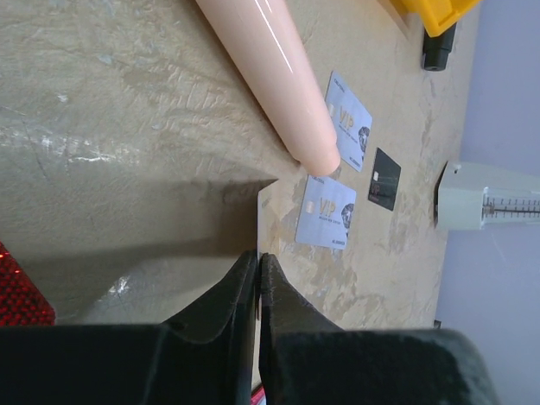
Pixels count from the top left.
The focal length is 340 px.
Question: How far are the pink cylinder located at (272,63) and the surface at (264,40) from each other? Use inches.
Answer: Straight line: 0.4 inches.

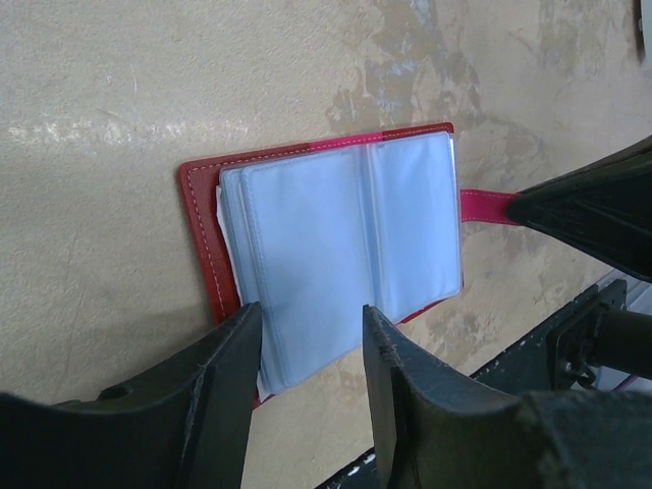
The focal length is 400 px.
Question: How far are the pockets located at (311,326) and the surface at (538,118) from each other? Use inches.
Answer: Straight line: 10.0 inches.

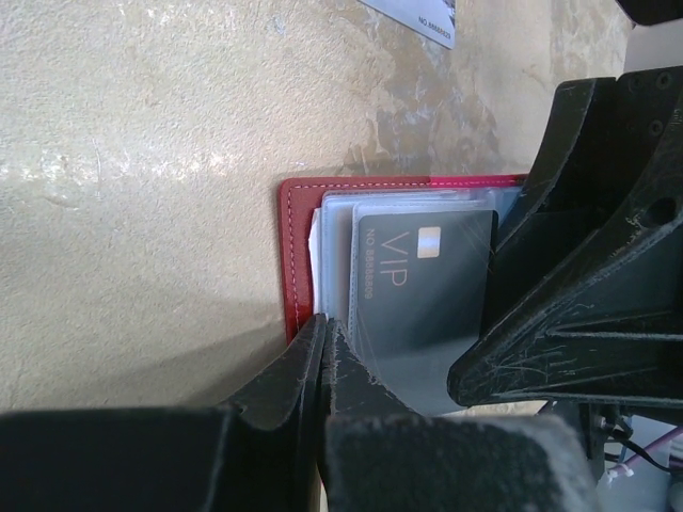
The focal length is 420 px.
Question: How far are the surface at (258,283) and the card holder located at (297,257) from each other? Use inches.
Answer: Straight line: 0.6 inches.

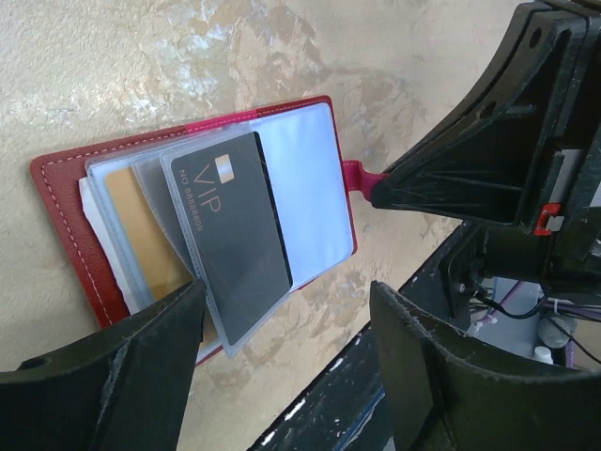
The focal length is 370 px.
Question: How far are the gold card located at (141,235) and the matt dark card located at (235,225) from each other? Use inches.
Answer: Straight line: 1.5 inches.

